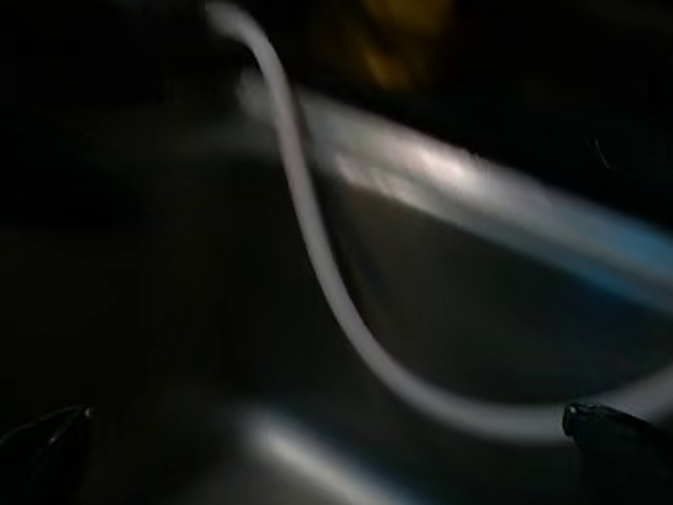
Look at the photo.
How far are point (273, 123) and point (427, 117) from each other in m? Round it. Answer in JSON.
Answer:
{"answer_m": 0.08}
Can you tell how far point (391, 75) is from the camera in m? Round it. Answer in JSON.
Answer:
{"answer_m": 0.45}
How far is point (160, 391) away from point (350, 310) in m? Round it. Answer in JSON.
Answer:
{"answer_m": 0.14}
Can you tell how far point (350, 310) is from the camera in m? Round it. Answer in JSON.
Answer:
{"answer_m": 0.40}
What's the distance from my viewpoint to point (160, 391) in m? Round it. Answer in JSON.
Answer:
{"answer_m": 0.47}
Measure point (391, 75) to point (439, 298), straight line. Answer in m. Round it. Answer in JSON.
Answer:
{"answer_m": 0.13}
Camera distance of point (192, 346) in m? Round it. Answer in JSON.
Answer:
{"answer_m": 0.46}
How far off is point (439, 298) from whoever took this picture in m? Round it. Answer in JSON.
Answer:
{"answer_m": 0.41}
